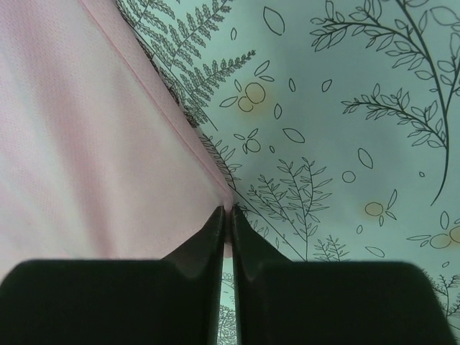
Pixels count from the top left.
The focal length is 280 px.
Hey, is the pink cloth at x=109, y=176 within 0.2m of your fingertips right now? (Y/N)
Y.
